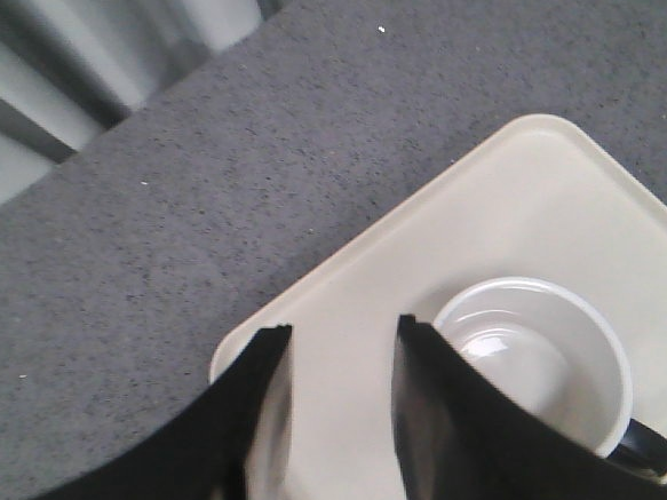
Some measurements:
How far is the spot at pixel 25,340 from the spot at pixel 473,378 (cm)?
~40.4 centimetres.

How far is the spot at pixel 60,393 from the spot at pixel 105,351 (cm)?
~4.0 centimetres.

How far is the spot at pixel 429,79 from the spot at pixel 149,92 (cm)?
~23.2 centimetres.

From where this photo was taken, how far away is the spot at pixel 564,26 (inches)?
~16.5 inches.

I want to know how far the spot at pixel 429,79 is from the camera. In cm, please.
~42.5 centimetres.

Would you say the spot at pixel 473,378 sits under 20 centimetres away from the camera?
Yes.

